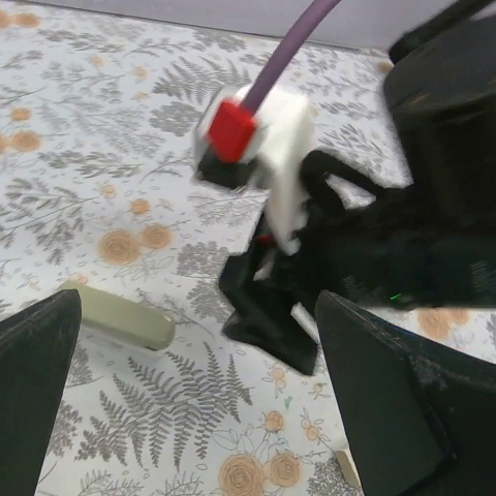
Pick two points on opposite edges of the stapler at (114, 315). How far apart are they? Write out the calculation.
Physical size ~ 3.3 cm
Edge pixels: (108, 335), (121, 296)
Apparent size = sqrt((121 - 108)**2 + (335 - 296)**2) = 41 px
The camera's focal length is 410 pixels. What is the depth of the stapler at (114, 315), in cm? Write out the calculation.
Distance from the camera = focal length * physical size / apparent size = 410 * 3.3 / 41 = 33.0 cm
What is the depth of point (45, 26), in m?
0.525
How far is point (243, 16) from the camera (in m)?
0.633
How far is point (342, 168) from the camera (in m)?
0.202
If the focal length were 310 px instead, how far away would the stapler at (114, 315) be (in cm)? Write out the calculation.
Distance from the camera = focal length * physical size / apparent size = 310 * 3.3 / 41 = 25.0 cm
